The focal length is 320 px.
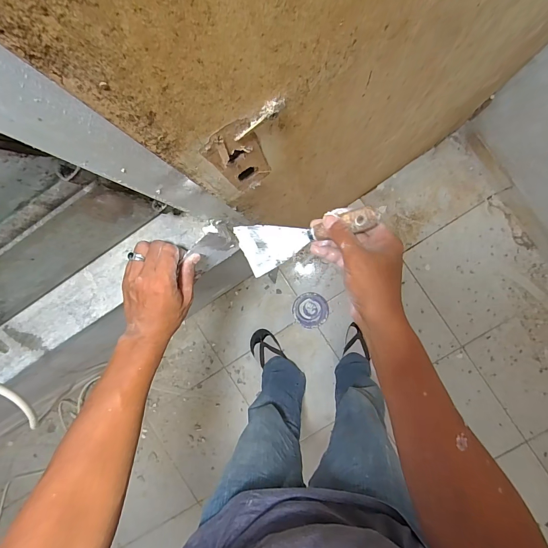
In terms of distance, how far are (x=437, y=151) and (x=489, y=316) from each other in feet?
2.081

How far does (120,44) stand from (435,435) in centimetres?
35.2

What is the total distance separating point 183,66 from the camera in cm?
15.5

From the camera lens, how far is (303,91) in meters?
0.241

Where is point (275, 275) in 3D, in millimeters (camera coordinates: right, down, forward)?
(7, 7, 1288)

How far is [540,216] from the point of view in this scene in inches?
40.81

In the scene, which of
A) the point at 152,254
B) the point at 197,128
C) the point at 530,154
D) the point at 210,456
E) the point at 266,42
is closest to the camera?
the point at 266,42

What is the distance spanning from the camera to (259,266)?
16.98 inches

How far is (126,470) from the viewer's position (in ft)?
1.109

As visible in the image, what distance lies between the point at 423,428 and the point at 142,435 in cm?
138.4

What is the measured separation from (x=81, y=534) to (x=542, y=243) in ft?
4.628

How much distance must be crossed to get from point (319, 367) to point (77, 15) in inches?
49.46

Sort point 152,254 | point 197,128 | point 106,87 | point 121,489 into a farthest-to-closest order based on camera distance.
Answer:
1. point 152,254
2. point 121,489
3. point 197,128
4. point 106,87

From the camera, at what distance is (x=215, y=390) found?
4.363 ft

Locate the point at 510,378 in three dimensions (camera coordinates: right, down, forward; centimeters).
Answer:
(86.6, 38.2, 118.3)

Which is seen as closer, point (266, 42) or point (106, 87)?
point (106, 87)

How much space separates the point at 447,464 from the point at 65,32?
1.228ft

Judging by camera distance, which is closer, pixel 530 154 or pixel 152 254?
pixel 152 254

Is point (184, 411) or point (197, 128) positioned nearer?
point (197, 128)

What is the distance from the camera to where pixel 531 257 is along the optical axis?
116.6 centimetres

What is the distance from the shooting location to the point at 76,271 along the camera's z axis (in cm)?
45.6

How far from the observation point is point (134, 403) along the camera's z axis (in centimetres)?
36.3

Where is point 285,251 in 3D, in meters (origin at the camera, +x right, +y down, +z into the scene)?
(0.015, -0.028, 0.410)
